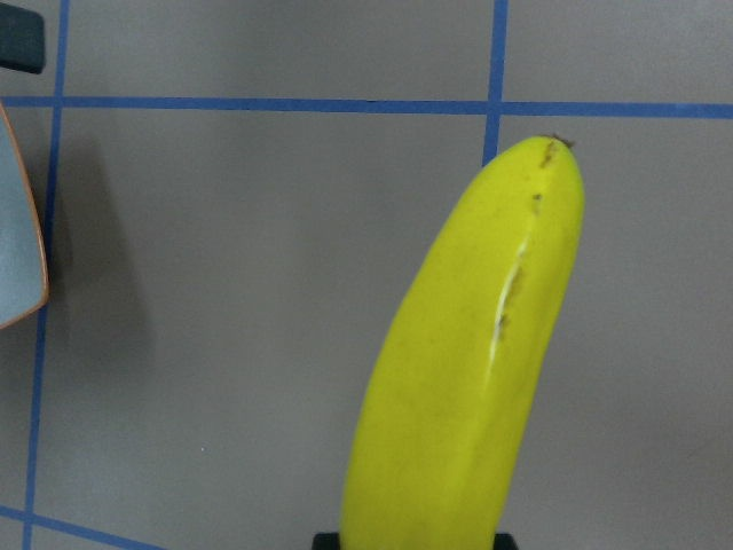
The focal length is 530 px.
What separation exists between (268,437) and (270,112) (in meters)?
0.275

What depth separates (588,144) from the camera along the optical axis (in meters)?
0.383

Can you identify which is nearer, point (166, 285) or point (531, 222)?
point (531, 222)

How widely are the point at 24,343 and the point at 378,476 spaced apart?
51.5 centimetres

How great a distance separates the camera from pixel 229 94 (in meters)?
0.455

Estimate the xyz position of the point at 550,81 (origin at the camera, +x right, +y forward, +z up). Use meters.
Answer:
(0.135, 0.389, 0.141)

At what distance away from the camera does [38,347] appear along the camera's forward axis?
0.509 metres

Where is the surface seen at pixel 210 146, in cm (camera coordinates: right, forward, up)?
(-13.6, 46.0, 11.1)

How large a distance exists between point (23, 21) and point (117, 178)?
0.904 ft

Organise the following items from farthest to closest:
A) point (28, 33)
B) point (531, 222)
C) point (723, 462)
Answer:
point (723, 462) → point (28, 33) → point (531, 222)

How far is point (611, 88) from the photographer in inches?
14.92

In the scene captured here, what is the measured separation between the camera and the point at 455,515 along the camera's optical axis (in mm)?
115

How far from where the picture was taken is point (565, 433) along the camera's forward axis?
389 millimetres

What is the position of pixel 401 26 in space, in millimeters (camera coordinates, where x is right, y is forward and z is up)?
(27, 417, 194)

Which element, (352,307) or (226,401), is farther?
(226,401)

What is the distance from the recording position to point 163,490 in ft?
1.562

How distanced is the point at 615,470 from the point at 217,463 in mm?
322

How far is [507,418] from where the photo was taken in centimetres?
12.0

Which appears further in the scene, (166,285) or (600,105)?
(166,285)

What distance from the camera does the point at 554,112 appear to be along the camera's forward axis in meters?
0.389

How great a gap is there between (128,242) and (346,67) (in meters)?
0.250

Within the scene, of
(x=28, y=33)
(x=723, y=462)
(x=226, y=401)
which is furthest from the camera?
(x=226, y=401)
